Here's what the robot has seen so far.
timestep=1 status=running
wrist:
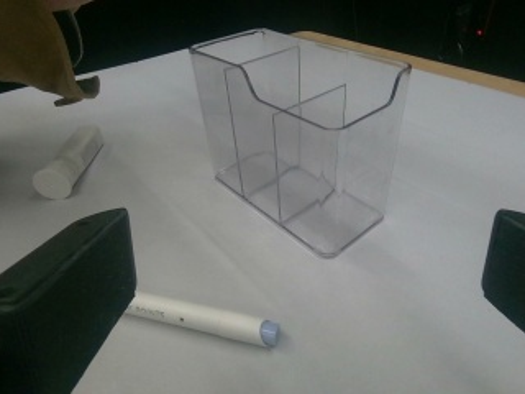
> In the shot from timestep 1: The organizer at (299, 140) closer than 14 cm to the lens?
no
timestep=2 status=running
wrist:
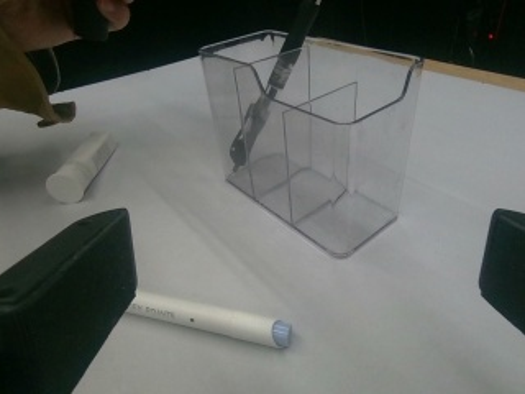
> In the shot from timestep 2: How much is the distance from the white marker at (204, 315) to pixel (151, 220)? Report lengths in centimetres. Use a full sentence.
The straight-line distance between the white marker at (204, 315) and pixel (151, 220) is 10.4 cm.
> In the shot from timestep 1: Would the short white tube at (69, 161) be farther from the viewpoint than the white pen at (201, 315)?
yes
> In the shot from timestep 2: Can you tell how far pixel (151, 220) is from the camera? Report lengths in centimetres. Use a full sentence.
The distance from the camera to pixel (151, 220) comes out to 25.6 cm.
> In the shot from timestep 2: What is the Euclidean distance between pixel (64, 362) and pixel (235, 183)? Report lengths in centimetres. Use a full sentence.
The Euclidean distance from pixel (64, 362) to pixel (235, 183) measures 21.5 cm.
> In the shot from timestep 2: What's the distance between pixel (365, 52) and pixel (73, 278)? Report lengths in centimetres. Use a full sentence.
The 3D distance between pixel (365, 52) and pixel (73, 278) comes to 19.0 cm.
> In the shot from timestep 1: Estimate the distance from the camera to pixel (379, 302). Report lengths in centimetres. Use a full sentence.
In camera coordinates, pixel (379, 302) has a depth of 18.8 cm.
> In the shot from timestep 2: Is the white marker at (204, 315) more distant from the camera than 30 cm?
no
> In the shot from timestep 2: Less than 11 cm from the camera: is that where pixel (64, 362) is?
yes
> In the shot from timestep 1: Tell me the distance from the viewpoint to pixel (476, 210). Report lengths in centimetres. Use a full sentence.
The z-distance from the camera to pixel (476, 210) is 23.9 cm.
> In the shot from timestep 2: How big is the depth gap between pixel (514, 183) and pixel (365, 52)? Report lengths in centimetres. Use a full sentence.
Taking pixel (365, 52) as the reference, pixel (514, 183) is farther away by 5.2 cm.
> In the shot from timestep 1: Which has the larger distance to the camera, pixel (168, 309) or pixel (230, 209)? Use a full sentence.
Given pixel (168, 309) and pixel (230, 209), the farther one from the lens is pixel (230, 209).
